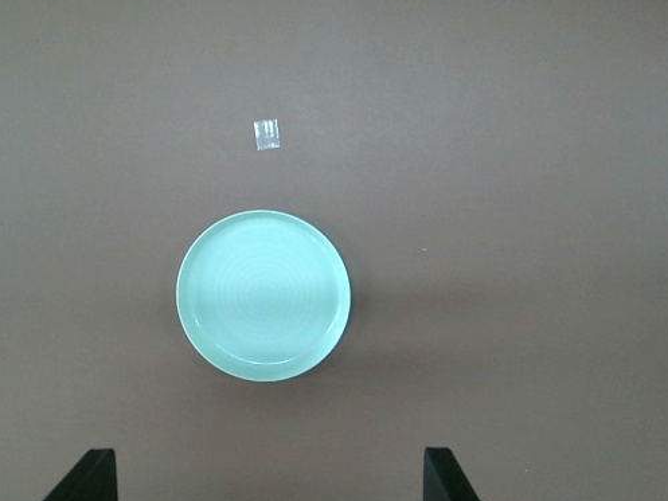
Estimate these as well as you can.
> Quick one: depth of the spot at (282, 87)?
Somewhere near 54.2 centimetres.
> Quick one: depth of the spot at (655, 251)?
Somewhere near 57.2 centimetres.
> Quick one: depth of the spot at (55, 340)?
Somewhere near 56.4 centimetres.
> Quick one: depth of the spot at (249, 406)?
Somewhere near 57.9 centimetres.
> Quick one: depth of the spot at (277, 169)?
Somewhere near 55.2 centimetres.
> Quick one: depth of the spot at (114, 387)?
Somewhere near 57.2 centimetres.
